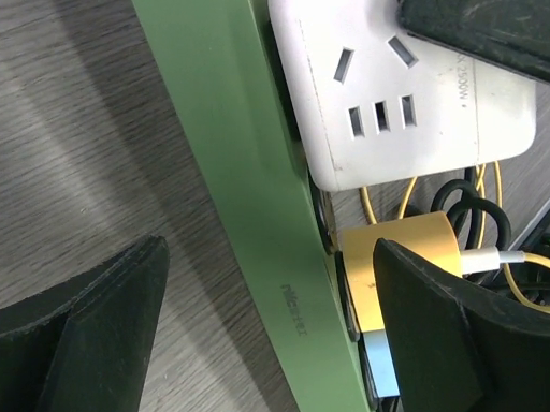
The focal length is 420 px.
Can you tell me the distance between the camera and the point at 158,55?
0.109 m

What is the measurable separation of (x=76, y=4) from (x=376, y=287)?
14.4cm

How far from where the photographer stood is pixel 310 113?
106 millimetres

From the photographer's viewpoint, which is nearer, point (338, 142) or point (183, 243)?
point (338, 142)

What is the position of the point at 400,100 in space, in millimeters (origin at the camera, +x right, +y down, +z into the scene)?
(30, -25, 100)

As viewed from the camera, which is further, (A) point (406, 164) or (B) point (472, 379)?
(A) point (406, 164)

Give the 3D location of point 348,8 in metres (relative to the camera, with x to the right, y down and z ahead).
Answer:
(0.017, -0.045, 0.093)

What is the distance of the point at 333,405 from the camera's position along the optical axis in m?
0.178

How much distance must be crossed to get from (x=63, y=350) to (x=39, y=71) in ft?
0.338

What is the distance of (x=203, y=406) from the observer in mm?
192

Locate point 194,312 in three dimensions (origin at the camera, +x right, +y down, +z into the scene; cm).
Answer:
(-3.5, 4.7, 18.5)

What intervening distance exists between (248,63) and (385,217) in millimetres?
173

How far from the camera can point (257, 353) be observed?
209 mm

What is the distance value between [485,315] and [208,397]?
0.492ft

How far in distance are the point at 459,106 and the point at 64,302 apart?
99 millimetres

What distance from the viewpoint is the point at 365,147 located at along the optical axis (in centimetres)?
10.7

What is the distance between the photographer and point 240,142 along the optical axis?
0.120 m

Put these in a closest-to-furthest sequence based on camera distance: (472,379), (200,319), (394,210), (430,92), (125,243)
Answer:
1. (472,379)
2. (430,92)
3. (125,243)
4. (200,319)
5. (394,210)

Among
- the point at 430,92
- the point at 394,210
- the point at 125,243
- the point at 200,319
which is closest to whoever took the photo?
the point at 430,92

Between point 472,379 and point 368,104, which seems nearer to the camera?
point 472,379

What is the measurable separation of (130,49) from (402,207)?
0.581ft

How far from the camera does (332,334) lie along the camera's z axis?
0.157 m

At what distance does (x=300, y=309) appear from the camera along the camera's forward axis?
15.2 cm
